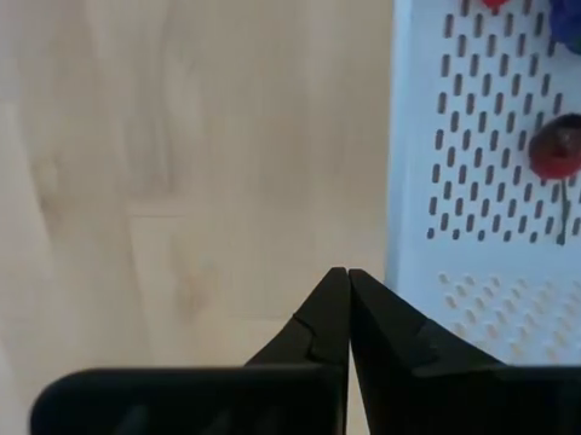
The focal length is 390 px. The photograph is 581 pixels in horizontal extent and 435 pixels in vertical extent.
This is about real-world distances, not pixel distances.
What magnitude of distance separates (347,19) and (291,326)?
0.403 ft

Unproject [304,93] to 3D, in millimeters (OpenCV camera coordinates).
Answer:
(6, -50, 159)

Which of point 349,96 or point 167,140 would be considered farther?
point 167,140

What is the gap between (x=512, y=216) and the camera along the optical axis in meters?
0.150

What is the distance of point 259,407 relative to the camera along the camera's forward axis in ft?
0.118

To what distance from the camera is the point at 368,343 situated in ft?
0.266

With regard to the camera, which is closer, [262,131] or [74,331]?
[262,131]

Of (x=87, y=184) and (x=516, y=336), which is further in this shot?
(x=87, y=184)

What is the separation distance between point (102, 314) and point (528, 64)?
228mm

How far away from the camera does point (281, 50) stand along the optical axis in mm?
156

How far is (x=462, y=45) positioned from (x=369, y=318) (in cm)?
11.2

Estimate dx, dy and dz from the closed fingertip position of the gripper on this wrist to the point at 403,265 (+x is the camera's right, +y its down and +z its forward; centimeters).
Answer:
(3.1, 0.1, 5.6)

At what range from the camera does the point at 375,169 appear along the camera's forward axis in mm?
162

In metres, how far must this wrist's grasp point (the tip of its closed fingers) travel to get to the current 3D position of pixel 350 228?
0.066

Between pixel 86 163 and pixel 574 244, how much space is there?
0.215 metres

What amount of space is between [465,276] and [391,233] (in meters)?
0.036

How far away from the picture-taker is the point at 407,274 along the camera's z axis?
166mm

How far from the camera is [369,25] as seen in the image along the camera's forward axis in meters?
0.146

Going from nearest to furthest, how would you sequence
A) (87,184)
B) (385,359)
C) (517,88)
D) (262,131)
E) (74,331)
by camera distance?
(385,359)
(517,88)
(262,131)
(87,184)
(74,331)

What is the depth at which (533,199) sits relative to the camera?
0.146m

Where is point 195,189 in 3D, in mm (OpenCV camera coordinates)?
(-43, -13, 181)

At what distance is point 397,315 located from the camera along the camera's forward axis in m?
0.075

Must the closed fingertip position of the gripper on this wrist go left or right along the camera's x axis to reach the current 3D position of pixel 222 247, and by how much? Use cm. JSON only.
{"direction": "left", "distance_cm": 4.9}

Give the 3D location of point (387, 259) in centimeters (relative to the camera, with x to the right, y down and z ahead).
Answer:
(4.2, 1.8, 16.5)

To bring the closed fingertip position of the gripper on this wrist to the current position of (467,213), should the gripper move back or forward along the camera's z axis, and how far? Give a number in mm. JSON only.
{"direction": "forward", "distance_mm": 44}

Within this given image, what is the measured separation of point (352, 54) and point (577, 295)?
134mm

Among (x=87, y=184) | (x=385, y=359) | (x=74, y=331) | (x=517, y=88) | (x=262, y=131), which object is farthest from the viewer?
(x=74, y=331)
